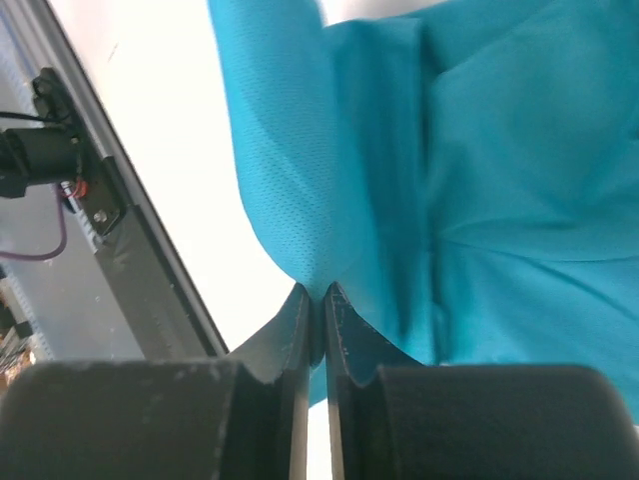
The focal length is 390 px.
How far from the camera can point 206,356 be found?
0.421m

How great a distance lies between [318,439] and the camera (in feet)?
1.175

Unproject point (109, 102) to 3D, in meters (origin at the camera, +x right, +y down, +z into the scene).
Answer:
(-0.226, -0.153, 0.413)

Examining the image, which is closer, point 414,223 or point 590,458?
point 590,458

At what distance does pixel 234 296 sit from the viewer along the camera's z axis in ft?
1.224

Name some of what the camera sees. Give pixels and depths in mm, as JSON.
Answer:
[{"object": "teal cloth", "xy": [419, 170], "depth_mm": 219}]

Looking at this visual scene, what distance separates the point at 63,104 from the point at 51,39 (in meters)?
0.073

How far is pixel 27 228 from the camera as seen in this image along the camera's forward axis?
635mm

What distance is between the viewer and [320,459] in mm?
363

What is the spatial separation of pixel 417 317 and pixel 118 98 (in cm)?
37.2

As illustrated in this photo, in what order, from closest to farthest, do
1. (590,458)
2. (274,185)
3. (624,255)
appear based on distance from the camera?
(590,458) → (274,185) → (624,255)

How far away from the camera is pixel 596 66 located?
6.78 inches

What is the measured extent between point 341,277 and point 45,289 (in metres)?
0.700

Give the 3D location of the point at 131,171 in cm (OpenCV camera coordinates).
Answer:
(-21.0, -8.2, 43.0)

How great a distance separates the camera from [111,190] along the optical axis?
44.0 cm

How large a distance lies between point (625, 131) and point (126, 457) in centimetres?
21.7

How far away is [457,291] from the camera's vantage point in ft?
0.753

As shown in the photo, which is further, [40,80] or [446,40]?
[40,80]
